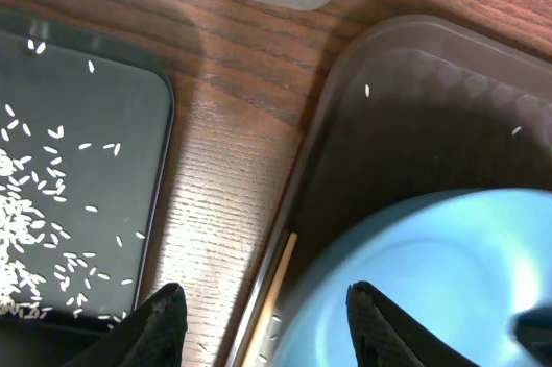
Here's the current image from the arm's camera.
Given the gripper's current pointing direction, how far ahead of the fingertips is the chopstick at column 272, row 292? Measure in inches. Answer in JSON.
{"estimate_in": 3.6}
